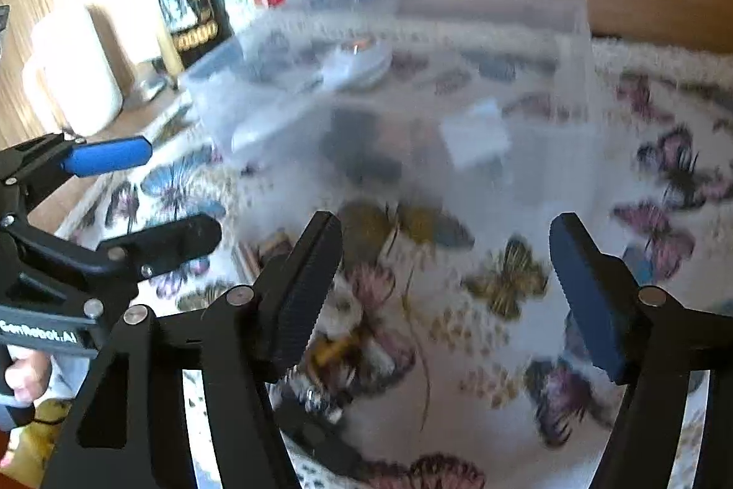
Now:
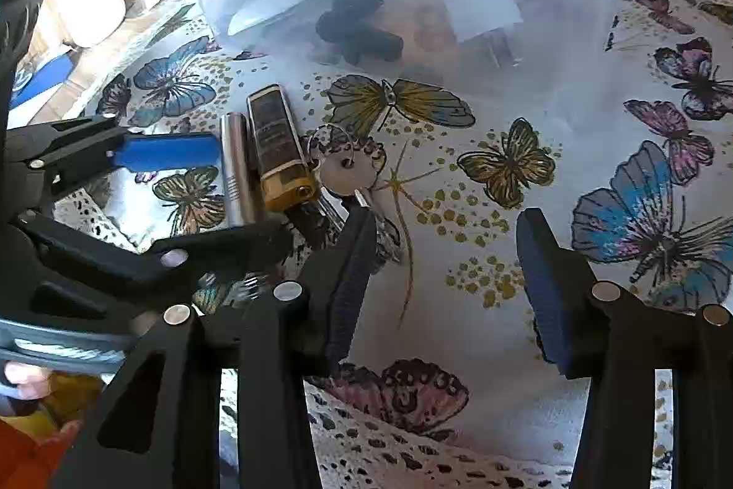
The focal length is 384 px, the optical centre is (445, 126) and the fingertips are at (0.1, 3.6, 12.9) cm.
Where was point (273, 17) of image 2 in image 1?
[274, 130]
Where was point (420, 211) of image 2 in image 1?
[431, 330]
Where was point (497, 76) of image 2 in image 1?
[491, 195]
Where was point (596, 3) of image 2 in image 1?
[579, 140]
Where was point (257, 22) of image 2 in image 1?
[259, 136]
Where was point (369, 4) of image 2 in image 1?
[367, 128]
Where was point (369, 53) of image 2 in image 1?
[370, 174]
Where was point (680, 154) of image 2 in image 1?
[662, 250]
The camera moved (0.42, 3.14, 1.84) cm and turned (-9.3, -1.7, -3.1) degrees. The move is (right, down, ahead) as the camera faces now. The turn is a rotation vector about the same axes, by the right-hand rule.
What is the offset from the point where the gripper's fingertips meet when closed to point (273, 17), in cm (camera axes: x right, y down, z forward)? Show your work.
In image 1: (274, 130)
Lens distortion: too large to triangulate
Estimated depth ≈ 20.0 cm
Right of the camera ≈ -10.0 cm
Down from the camera ≈ -6.3 cm
Offset = (right, down, depth) − fingertips = (-10.0, -6.3, 20.0) − (0.1, 3.6, 12.9) = (-10.1, -9.9, 7.1) cm
If I closed now, would that point be between the fingertips? no
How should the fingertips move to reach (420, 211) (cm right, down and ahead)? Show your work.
In image 1: (431, 330)
Lens distortion: too large to triangulate
Estimated depth ≈ 15.1 cm
Right of the camera = (x − centre x) × depth ÷ focal length = (420 − 445) × 15.1 ÷ 384 = -1.0 cm
Down from the camera = (y − centre y) × depth ÷ focal length = (211 − 126) × 15.1 ÷ 384 = 3.3 cm
Offset = (right, down, depth) − fingertips = (-1.0, 3.3, 15.1) − (0.1, 3.6, 12.9) = (-1.1, -0.3, 2.2) cm
If I closed now, would that point be between the fingertips? no
